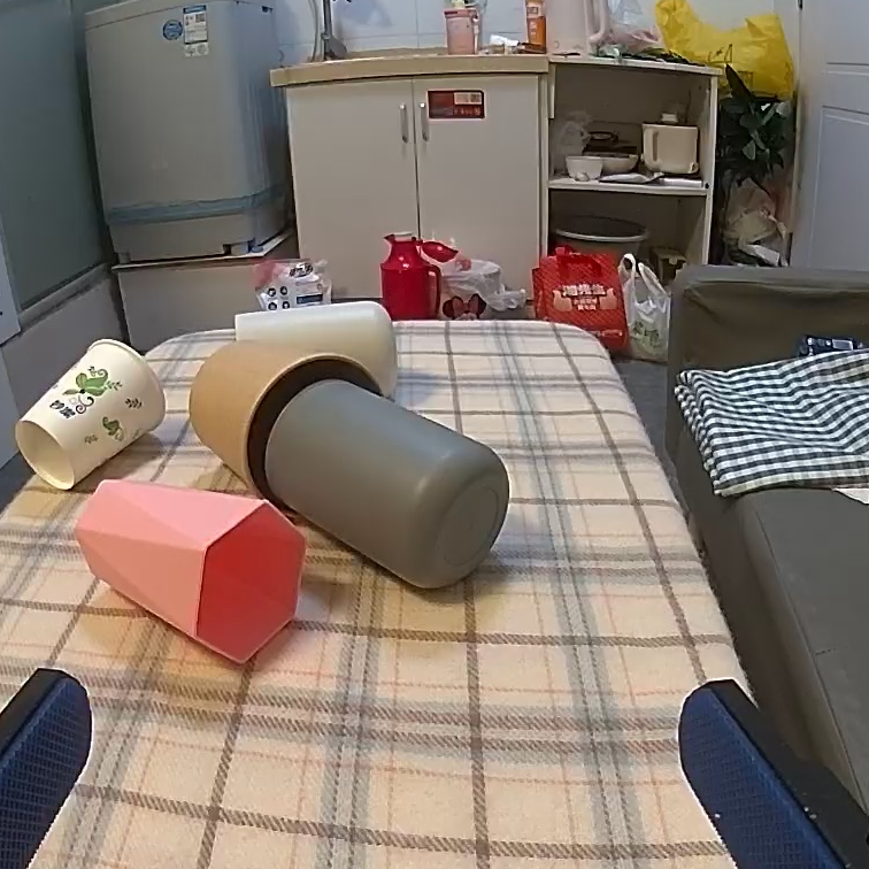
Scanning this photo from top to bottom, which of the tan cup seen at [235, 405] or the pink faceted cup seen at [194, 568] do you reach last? The pink faceted cup.
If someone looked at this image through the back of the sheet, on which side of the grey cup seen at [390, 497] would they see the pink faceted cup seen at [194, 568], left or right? Right.
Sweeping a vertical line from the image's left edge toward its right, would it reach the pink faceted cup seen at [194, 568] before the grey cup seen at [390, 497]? Yes.
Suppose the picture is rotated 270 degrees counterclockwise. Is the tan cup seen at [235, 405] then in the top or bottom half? Top.
